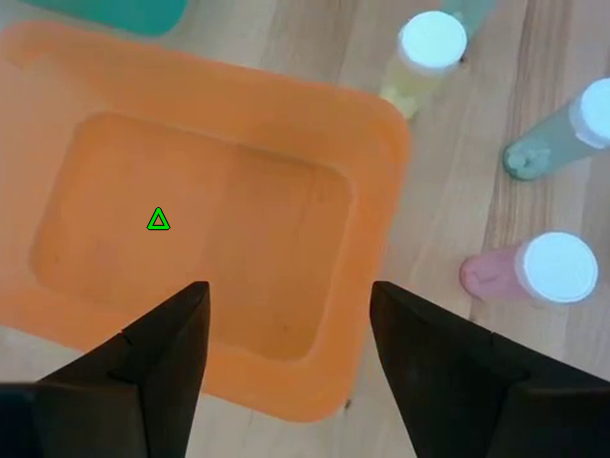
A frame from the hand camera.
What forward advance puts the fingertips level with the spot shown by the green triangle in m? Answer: About 0.123 metres
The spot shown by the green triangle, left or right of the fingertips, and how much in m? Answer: Left by 0.062 metres
